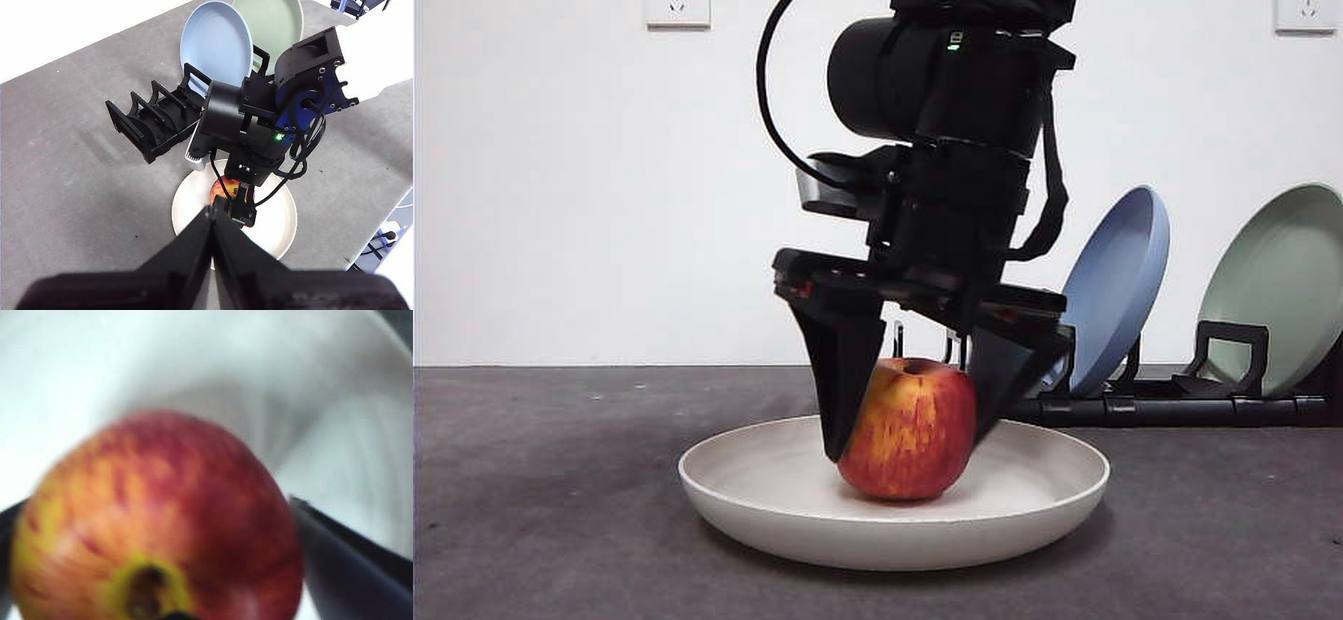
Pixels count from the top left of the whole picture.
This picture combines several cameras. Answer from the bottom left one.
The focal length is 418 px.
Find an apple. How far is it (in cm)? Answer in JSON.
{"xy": [157, 529], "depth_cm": 8.5}
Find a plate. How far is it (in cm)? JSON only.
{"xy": [54, 343], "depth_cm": 13.9}
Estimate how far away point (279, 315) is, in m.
0.129
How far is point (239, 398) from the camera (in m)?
0.146
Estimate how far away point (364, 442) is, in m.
0.136
